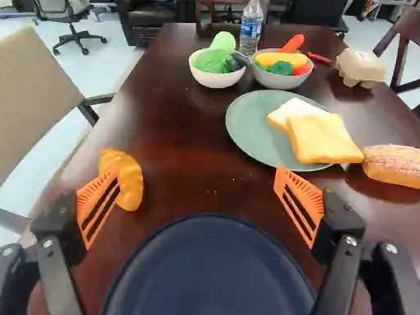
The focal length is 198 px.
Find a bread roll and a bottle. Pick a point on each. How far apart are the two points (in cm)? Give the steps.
Bread roll: pixel (404, 166), depth ≈ 31.8 cm
Bottle: pixel (251, 25), depth ≈ 58.1 cm
Difference in the image plane ≈ 41.3 cm
Depth difference = 58.1 − 31.8 = 26.3 cm
Straight-line distance = √(difference in the image plane² + depth difference²) = √(41.3² + 26.3²) = 49.0 cm
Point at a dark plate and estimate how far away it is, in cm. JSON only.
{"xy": [206, 280], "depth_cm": 24.9}
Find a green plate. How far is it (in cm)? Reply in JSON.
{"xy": [253, 125], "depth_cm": 45.0}
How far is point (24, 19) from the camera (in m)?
3.36
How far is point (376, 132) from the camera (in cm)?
43.8
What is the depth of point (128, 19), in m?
2.22
